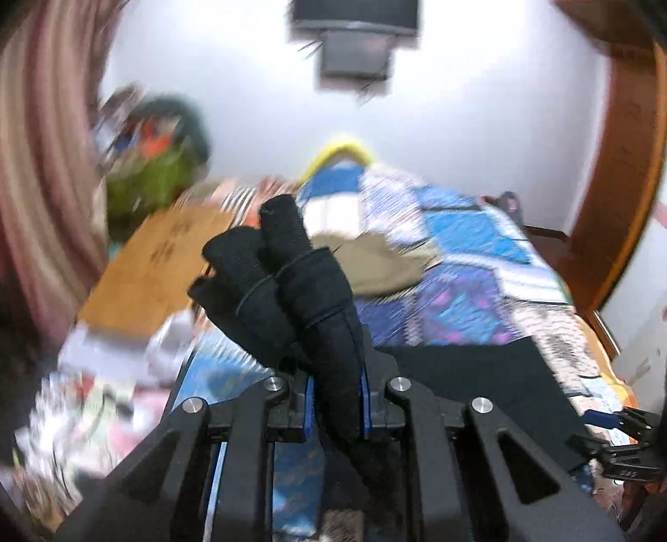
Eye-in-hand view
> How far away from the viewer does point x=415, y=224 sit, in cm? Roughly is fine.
70 cm
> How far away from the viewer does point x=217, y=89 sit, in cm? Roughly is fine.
122 cm
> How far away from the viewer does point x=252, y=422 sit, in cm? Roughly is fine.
6 cm
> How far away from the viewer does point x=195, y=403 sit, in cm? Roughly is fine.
7 cm
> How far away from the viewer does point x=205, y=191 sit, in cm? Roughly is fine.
100 cm
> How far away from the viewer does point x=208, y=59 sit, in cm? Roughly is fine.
109 cm
